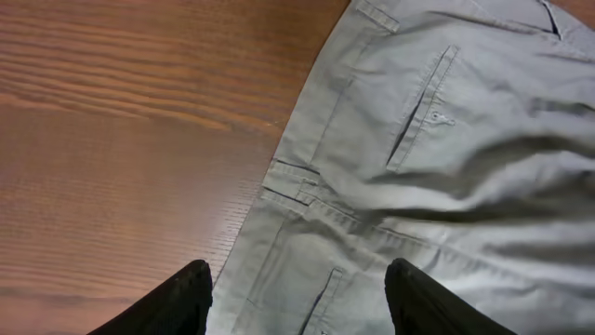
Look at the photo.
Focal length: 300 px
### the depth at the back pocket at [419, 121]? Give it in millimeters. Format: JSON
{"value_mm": 302}

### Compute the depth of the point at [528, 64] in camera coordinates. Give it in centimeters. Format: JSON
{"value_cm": 30.0}

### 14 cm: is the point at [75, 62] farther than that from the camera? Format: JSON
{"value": true}

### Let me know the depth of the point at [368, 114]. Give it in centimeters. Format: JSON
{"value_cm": 29.9}

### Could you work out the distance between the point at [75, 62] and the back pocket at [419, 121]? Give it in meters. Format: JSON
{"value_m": 0.335}

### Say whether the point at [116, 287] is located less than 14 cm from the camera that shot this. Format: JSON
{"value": false}

